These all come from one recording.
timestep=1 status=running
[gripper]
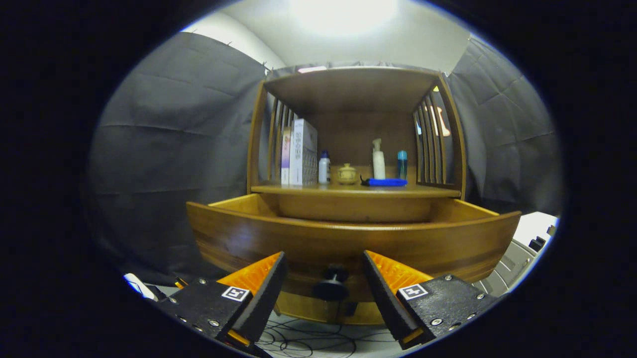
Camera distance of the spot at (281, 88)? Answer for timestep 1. about 17.3 in
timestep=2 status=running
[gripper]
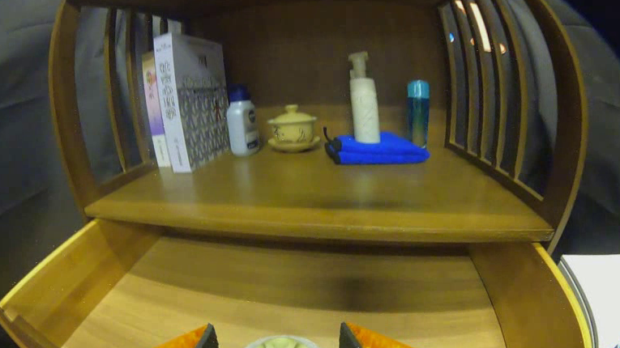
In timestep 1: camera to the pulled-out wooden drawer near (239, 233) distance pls about 7.0 in
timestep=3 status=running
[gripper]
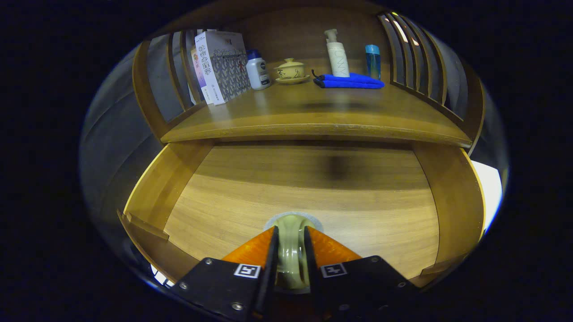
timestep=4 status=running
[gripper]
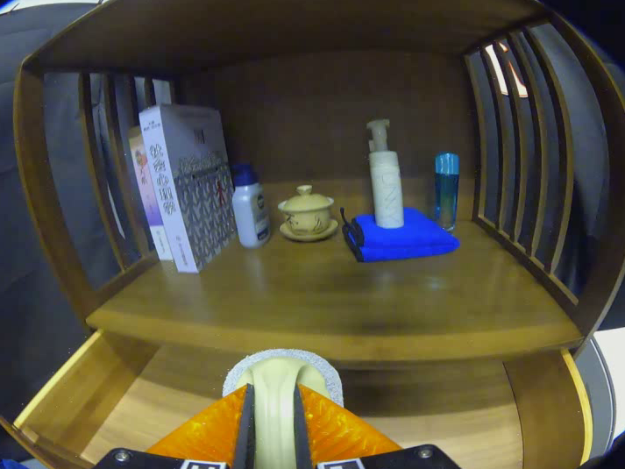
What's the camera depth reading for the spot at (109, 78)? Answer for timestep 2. about 11.2 in
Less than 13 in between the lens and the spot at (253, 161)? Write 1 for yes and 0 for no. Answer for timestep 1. 0
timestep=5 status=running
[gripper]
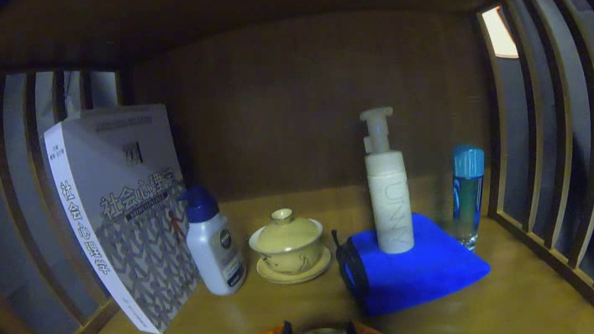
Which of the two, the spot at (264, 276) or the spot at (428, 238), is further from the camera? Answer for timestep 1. the spot at (428, 238)
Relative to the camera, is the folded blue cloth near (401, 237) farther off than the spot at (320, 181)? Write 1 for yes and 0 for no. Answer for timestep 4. 0
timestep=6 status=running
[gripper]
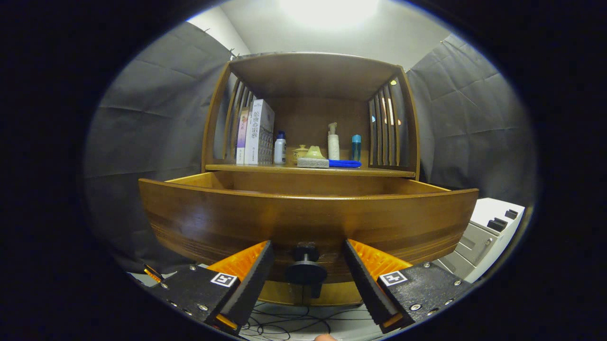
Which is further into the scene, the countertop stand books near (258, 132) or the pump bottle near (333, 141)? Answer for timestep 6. the pump bottle
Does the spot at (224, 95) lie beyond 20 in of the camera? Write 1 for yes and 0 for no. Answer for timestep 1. 1
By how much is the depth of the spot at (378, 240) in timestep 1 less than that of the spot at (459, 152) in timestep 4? 11.8 in
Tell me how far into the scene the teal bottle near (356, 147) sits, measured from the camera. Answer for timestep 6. about 22.3 in
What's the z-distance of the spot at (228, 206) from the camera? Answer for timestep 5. about 15.2 in
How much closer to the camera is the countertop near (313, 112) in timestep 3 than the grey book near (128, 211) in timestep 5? 2.5 in
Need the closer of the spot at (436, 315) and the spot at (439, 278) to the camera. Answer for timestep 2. the spot at (436, 315)
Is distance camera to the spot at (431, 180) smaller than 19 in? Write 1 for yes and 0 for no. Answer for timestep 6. 0
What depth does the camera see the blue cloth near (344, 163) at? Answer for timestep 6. about 19.8 in
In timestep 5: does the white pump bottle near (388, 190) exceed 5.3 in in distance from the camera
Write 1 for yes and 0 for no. 1
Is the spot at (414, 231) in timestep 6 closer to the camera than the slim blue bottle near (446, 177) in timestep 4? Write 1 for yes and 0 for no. 1
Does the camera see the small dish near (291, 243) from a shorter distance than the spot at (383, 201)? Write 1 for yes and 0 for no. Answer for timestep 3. 1
